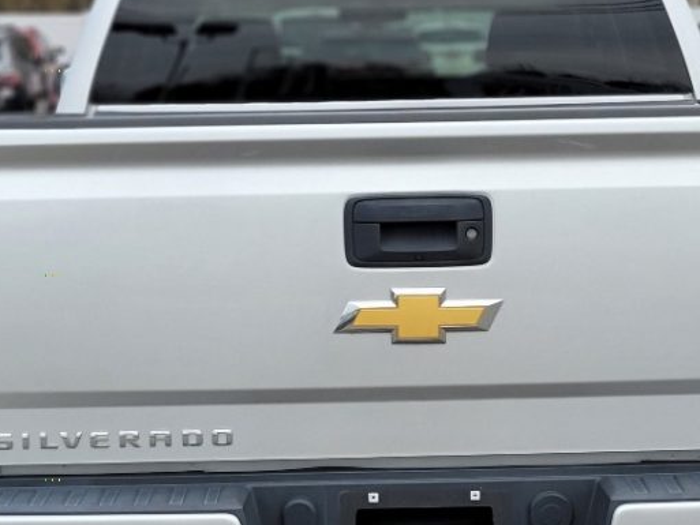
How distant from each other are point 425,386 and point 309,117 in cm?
60

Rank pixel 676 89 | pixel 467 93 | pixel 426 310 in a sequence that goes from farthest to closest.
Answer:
pixel 467 93
pixel 676 89
pixel 426 310

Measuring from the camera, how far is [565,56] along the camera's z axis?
3.92 meters

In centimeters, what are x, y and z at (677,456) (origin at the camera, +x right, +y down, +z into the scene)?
(69, 41, 254)

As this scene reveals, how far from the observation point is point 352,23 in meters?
4.91

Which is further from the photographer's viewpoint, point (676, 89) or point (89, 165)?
point (676, 89)

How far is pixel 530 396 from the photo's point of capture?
2514 mm

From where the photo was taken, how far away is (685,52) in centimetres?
368

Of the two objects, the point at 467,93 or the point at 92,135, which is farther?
the point at 467,93

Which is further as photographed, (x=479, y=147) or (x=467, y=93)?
(x=467, y=93)

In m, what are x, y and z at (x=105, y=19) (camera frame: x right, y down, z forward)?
(-0.76, -0.75, 3.91)

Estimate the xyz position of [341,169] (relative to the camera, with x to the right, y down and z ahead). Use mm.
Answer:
(-16, -187, 2500)

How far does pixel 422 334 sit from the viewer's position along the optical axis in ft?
8.11

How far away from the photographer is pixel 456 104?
12.3ft

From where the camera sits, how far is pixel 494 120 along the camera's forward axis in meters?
2.51

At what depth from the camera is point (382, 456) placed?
2556mm

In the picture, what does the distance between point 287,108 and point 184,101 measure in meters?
0.65

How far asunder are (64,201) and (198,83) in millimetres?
1829

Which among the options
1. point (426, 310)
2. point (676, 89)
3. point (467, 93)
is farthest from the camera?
point (467, 93)

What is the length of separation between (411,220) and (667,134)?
0.55 m

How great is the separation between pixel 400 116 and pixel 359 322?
43 cm

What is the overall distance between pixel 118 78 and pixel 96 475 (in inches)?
71.1

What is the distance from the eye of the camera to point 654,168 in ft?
8.11
